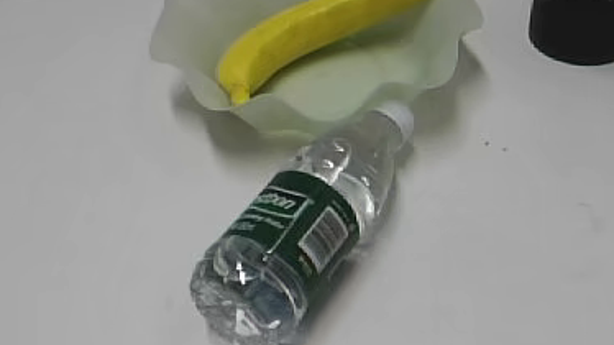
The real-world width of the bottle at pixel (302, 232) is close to 58 mm.
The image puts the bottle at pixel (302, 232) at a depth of 392 mm.
